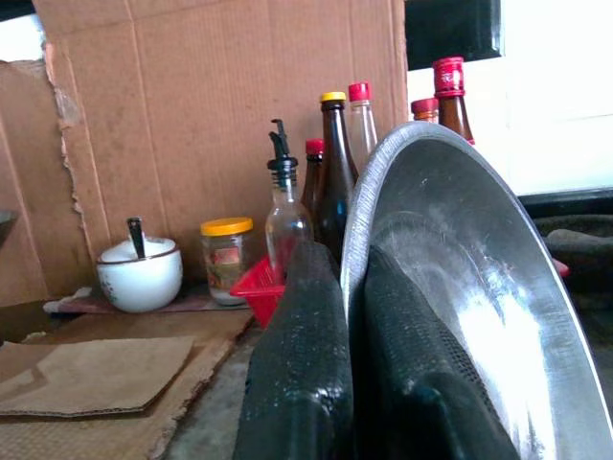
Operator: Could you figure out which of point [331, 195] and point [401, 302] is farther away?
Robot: Point [331, 195] is further away.
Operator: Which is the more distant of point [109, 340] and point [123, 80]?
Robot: point [123, 80]
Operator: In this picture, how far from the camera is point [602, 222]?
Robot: Depth: 48.3 centimetres.
